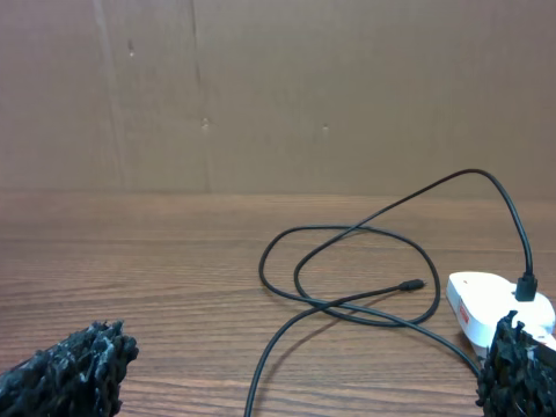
The connector @ (526, 289) sits on which side of the fingers, left or right? Tell me briefly.
Answer: In the photo, the connector @ (526, 289) is found to the right of the gripper.
How far forward is the connector @ (526, 289), measured from the fingertips along where the gripper points? Answer in mm. Tell me briefly.
Answer: The remaining forward travel before the fingers are even with the connector @ (526, 289) is 172 millimeters.
